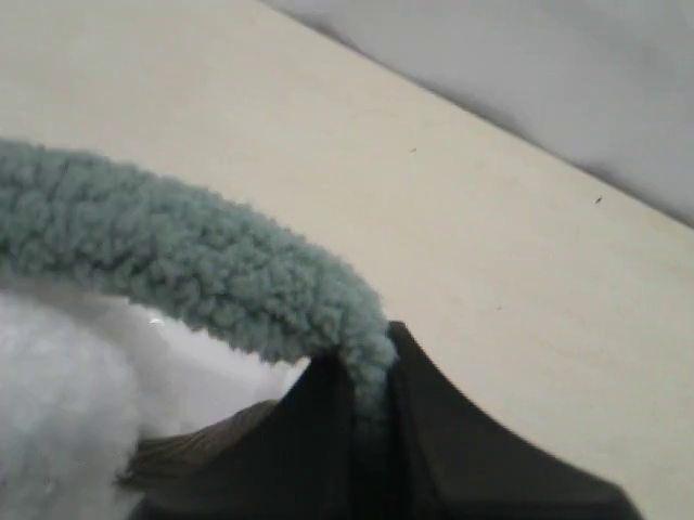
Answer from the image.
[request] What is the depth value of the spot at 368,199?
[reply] roughly 387 mm
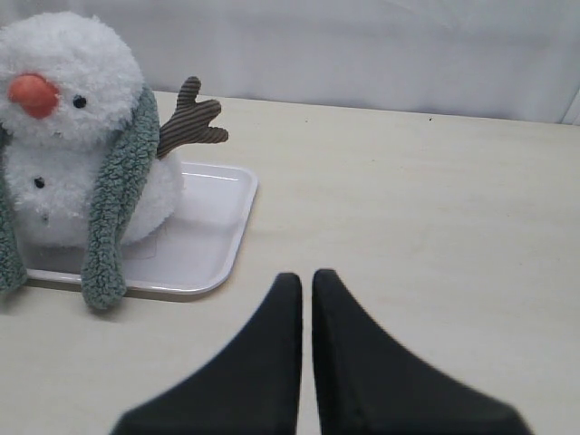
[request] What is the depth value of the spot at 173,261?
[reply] roughly 386 mm
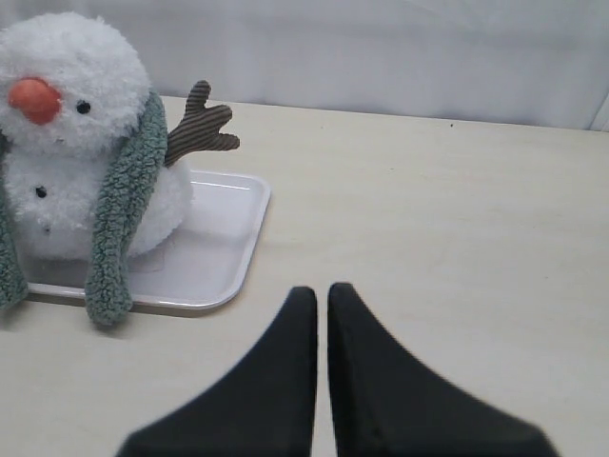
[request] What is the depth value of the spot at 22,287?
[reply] roughly 341 mm
